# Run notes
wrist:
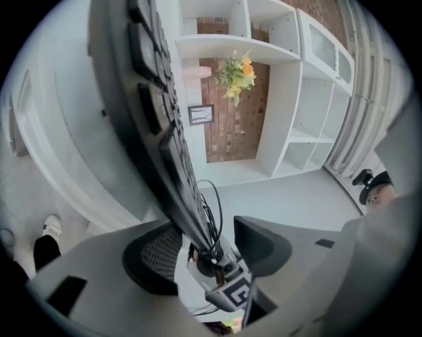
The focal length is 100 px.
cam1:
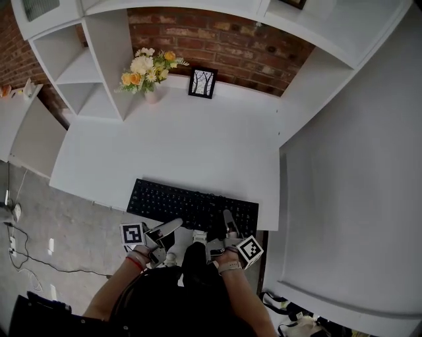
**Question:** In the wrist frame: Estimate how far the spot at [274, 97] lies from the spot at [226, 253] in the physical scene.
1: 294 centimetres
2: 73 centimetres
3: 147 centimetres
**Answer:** 2

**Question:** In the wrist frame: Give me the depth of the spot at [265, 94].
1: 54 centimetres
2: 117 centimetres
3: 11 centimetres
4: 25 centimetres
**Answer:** 1

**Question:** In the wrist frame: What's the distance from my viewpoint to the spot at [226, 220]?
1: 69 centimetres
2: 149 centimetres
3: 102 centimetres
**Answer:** 1

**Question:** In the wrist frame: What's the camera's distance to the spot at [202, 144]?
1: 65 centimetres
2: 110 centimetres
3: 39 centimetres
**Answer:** 1

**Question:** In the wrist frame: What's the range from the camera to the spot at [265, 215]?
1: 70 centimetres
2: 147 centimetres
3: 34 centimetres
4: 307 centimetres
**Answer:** 1

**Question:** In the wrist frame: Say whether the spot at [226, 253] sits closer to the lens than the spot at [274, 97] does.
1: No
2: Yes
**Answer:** 2

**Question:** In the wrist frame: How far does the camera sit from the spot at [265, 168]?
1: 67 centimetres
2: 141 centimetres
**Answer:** 1

